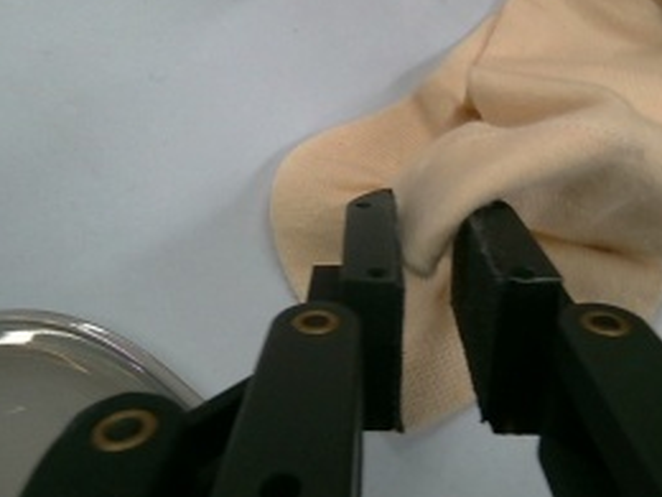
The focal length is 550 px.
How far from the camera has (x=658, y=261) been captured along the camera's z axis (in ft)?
0.48

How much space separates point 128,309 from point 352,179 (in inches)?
2.30

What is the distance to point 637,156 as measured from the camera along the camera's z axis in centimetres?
9.6

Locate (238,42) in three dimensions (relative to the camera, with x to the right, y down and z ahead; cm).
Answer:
(-2.4, -5.3, 14.3)

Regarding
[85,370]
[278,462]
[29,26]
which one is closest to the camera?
[278,462]

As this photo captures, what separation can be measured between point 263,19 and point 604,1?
106 millimetres

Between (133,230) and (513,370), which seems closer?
(513,370)

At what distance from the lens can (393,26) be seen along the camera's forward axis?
156 millimetres

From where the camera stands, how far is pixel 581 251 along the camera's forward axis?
0.454ft

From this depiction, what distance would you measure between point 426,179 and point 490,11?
9.3cm

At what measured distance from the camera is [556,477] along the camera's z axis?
73 millimetres

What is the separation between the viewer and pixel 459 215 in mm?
95

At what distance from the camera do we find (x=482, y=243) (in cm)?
8.3

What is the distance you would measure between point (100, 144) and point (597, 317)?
10.9 centimetres

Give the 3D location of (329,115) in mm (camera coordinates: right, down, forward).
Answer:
(0, -35, 143)

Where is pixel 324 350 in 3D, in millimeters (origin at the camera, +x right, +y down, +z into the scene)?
(-1, 12, 67)

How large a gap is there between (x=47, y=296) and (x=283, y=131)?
0.211ft

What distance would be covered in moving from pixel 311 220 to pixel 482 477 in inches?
2.80

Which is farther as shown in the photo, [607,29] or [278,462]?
[607,29]

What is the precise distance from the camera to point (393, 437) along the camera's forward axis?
124 millimetres

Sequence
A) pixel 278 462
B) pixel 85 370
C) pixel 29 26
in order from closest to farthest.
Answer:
pixel 278 462 < pixel 85 370 < pixel 29 26

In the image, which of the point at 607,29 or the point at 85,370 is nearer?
the point at 85,370

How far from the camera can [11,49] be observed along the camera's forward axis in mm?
128
